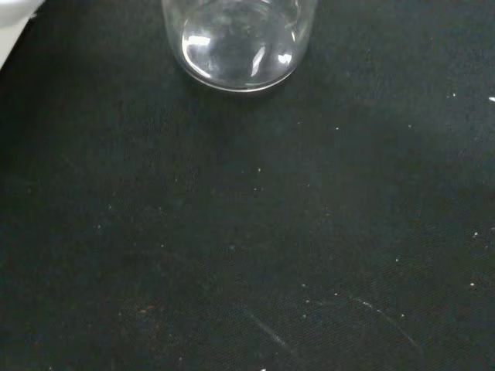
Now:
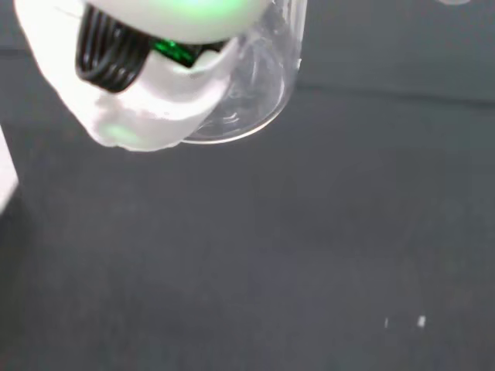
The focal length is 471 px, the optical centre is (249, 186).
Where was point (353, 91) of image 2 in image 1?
out of view
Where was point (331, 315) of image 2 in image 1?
[396, 91]
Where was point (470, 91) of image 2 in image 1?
out of view
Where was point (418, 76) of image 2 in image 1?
out of view
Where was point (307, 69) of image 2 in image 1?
out of view
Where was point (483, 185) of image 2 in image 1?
out of view
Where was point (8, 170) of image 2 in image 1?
out of view
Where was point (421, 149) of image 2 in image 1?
out of view
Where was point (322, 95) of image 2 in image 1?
out of view
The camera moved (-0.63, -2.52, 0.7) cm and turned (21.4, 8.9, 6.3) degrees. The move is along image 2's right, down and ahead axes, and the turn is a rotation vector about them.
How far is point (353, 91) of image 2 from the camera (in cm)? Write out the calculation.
Match in image 1: out of view, so can't triangulate
Depth ≈ 36.6 cm
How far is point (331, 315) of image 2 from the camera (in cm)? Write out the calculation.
Match in image 1: (396, 91)
Lens distortion: small
With the camera's turn undone = (396, 91) rotated by (-21.4, -8.9, -6.3) degrees = (316, 258)
Shift in y = 258 - 315 = -57 px
Pixels from centre = 258 - 186 = 72 px
Depth = (focal length · move down - pixels from centre · move ahead) / shift = (471 · (-2.52) - 72 · 0.7) / (-57) = (-1186.92 - 50.4) / (-57) = -1237.32 / (-57) = 21.7 cm
